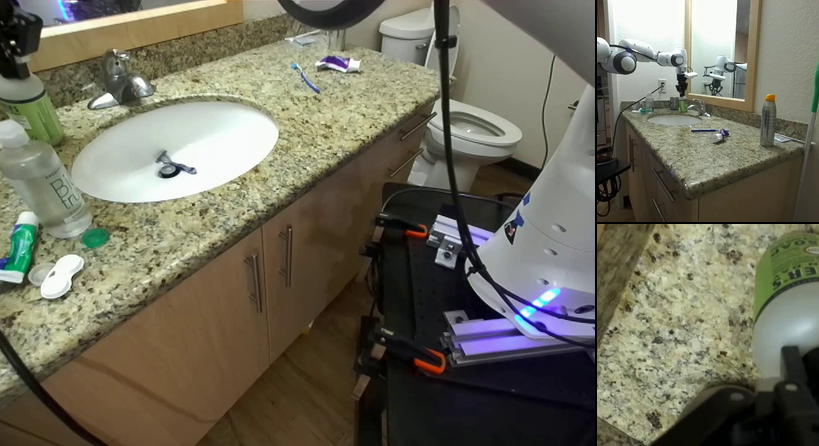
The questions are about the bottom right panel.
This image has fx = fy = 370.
Based on this photo, what's the distance between the surface at (611, 287) and the surface at (621, 348) in centimeters?
Answer:
I get 7.7 centimeters.
Based on this photo, what's the distance between the bottle at (815, 312) and the surface at (607, 317) in centimeters?
Answer:
I get 22.4 centimeters.
Based on this photo, what's the distance between the surface at (772, 368) and the surface at (796, 434) in centimeters?
Answer:
I get 8.4 centimeters.
